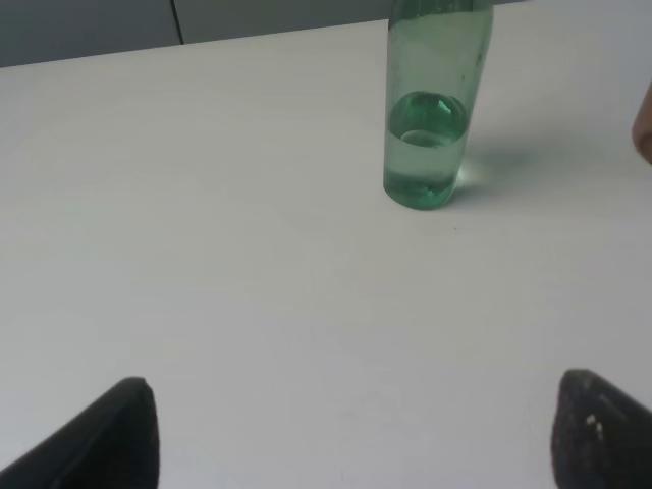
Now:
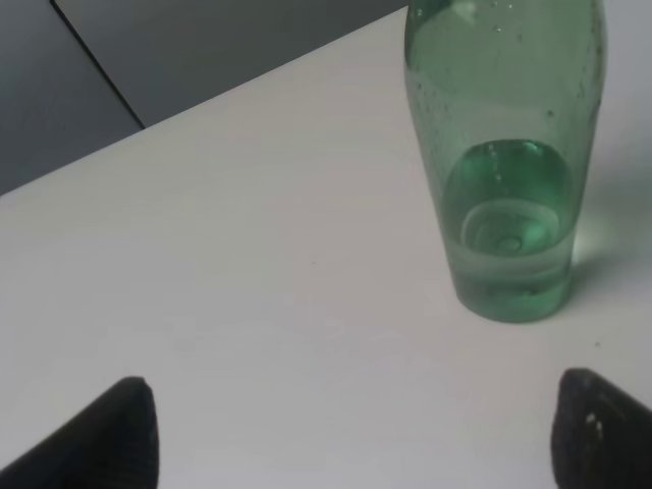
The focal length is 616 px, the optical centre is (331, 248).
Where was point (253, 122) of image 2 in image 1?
[275, 61]
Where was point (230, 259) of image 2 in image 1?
[241, 135]
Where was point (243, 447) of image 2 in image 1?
[228, 234]
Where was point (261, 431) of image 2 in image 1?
[241, 229]
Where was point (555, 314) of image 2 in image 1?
[437, 209]
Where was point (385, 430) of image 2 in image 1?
[319, 243]
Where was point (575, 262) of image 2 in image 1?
[457, 187]
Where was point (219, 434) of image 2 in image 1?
[213, 225]
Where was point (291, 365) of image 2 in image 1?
[269, 200]
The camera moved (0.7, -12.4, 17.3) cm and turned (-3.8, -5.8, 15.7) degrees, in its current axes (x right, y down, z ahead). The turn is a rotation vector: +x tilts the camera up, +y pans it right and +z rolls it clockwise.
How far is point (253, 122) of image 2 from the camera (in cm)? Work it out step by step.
In image 1: (275, 61)
Lens distortion: small
With the camera's turn undone = (275, 61) rotated by (3.8, 5.8, -15.7) degrees = (281, 32)
Disparity in y = 32 - 122 = -90 px
Pixels from centre = 32 - 248 = -216 px
Depth = (focal length * move down - pixels from centre * move ahead) / disparity = (616 * (-12.4) - (-216) * 17.3) / (-90) = (-7638.4 - (-3736.8)) / (-90) = -3901.6 / (-90) = 43.4 cm
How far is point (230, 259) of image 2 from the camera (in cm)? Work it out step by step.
In image 1: (241, 135)
Lens distortion: small
With the camera's turn undone = (241, 135) rotated by (3.8, 5.8, -15.7) degrees = (270, 115)
Disparity in y = 115 - 259 = -144 px
Pixels from centre = 115 - 248 = -133 px
Depth = (focal length * move down - pixels from centre * move ahead) / disparity = (616 * (-12.4) - (-133) * 17.3) / (-144) = (-7638.4 - (-2300.9)) / (-144) = -5337.5 / (-144) = 37.1 cm
